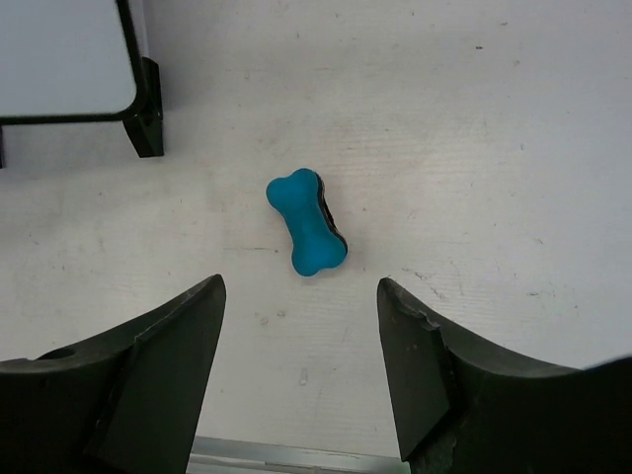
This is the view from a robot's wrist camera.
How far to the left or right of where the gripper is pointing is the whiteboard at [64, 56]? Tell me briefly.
160 mm left, roughly.
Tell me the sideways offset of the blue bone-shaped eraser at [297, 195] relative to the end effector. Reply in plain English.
7 mm left to line up with the blue bone-shaped eraser at [297, 195].
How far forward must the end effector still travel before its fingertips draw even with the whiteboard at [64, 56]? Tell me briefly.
Still 170 mm.
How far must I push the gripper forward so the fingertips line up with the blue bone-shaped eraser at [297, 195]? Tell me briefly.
About 113 mm along the axis.
